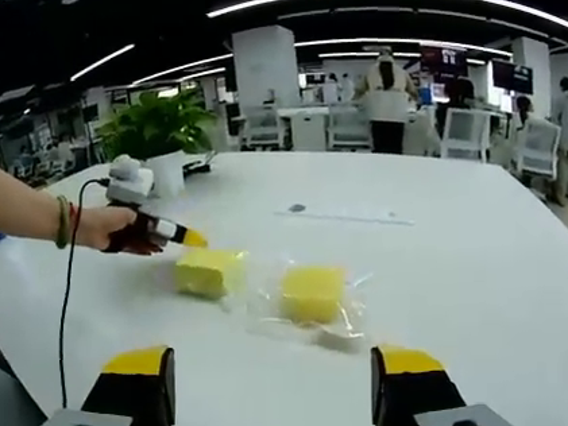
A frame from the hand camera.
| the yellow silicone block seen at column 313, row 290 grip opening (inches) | 3 |
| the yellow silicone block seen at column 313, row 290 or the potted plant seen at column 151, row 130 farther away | potted plant |
